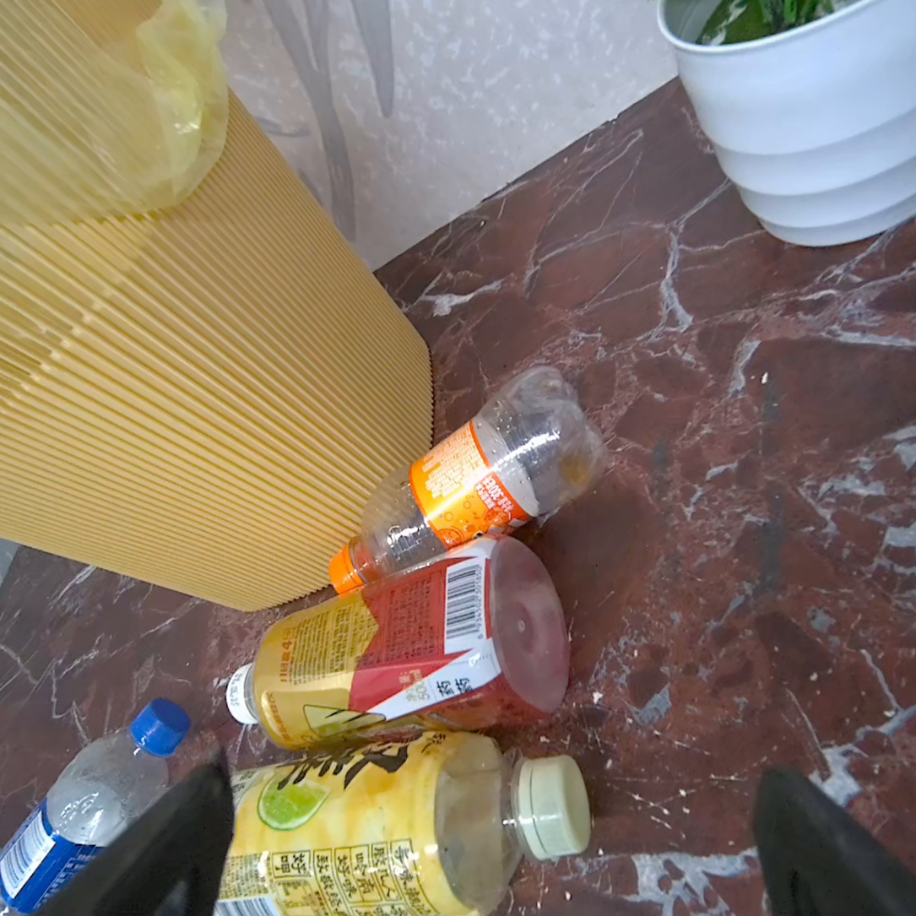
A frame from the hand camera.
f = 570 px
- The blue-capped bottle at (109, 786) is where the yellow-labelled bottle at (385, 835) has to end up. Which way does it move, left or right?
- left
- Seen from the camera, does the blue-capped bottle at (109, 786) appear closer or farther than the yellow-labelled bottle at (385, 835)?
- farther
